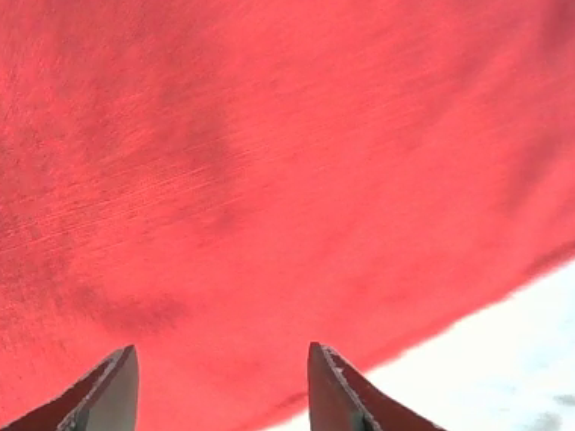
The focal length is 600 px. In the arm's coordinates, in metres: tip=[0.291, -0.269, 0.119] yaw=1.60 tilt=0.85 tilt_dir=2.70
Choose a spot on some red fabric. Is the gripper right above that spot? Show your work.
Red fabric: at (35, 148)
Spot straight below the gripper: (106, 301)
Offset right in the picture ≈ -0.025 m
Offset up in the picture ≈ 0.060 m
Picture right, in the arm's axes = (cos(yaw), sin(yaw)) = (cos(1.60), sin(1.60)) = (-0.029, 1.000)
Picture up, in the arm's axes = (-sin(yaw), cos(yaw)) = (-1.000, -0.029)
Move = offset right · picture right + offset up · picture up = -0.025 · (-0.029, 1.000) + 0.060 · (-1.000, -0.029) = (-0.059, -0.027) m
Target = tip + move = (0.291, -0.269) + (-0.059, -0.027) = (0.232, -0.296) m
Distance to move = √((-0.059)² + (-0.027)²) = 0.065 m
Lined up (within 0.02 m)? 0.065 ≥ 0.02, so no
